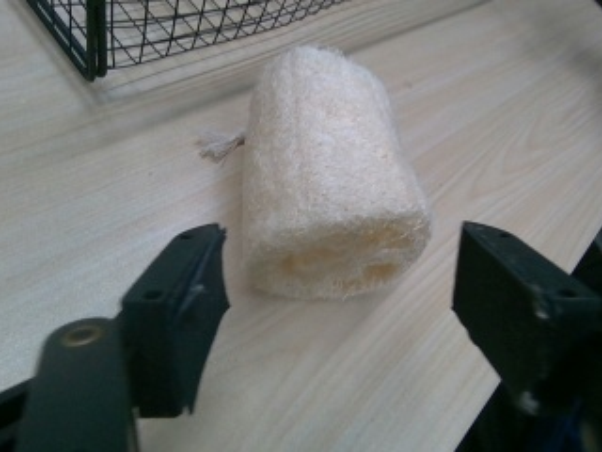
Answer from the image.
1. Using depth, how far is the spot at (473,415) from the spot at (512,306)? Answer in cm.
They're about 12.1 centimeters apart.
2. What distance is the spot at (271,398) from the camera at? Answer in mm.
Somewhere near 146 millimeters.
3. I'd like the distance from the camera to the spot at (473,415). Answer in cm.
Its depth is about 17.2 centimeters.
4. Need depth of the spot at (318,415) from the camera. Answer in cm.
Looks like 15.0 centimeters.
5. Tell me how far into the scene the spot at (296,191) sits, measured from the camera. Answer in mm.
Roughly 121 millimeters from the viewpoint.
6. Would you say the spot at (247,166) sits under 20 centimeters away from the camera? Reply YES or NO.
YES
